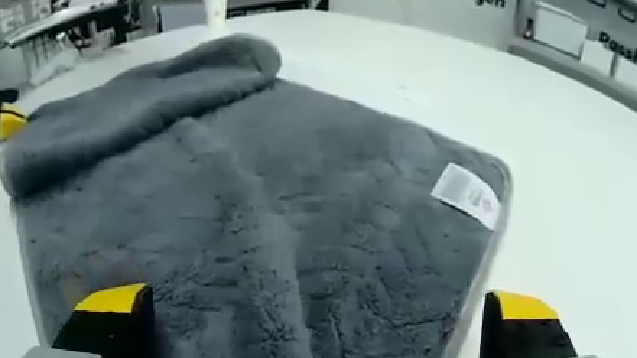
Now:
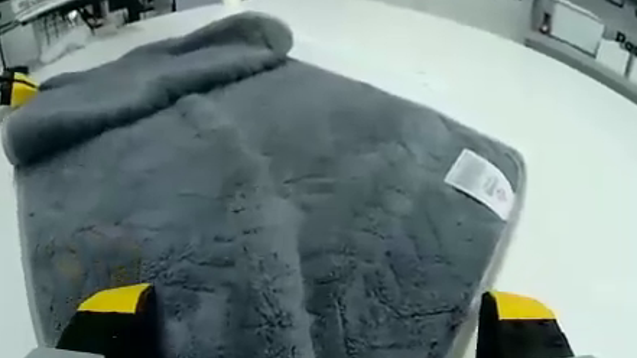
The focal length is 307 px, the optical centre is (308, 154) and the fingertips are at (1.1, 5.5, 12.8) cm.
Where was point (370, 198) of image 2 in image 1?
[359, 215]
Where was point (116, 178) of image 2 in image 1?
[116, 200]
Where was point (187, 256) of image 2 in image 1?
[191, 277]
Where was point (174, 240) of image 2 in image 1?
[177, 262]
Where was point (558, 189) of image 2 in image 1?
[545, 196]
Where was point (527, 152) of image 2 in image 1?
[513, 162]
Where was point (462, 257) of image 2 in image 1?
[450, 267]
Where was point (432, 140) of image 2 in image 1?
[419, 155]
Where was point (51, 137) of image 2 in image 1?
[47, 170]
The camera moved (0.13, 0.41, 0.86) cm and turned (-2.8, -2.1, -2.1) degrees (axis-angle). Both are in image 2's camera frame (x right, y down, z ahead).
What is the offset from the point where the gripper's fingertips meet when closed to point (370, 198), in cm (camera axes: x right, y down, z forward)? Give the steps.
In image 1: (359, 215)
Lens distortion: small
Corrected for the turn = (359, 215) rotated by (2.8, 2.1, 2.1) degrees = (368, 202)
Shift in y = 202 - 198 = 4 px, too small to triangulate
Estimated depth ~ 17.3 cm
Right of the camera = (x - centre x) * depth / focal length = (370 - 308) * 17.3 / 307 = 3.5 cm
Down from the camera = (y - centre y) * depth / focal length = (198 - 154) * 17.3 / 307 = 2.5 cm
Offset = (right, down, depth) - fingertips = (3.5, 2.5, 17.3) - (1.1, 5.5, 12.8) = (2.4, -3.0, 4.5) cm
Between the fingers? no
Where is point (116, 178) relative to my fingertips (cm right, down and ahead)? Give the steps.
In image 1: (116, 200)
Lens distortion: too large to triangulate
Estimated depth ~ 17.7 cm
Right of the camera ~ -13.0 cm
Down from the camera ~ 1.6 cm
Offset = (right, down, depth) - fingertips = (-13.0, 1.6, 17.7) - (1.1, 5.5, 12.8) = (-14.1, -3.9, 4.9) cm
Between the fingers? no
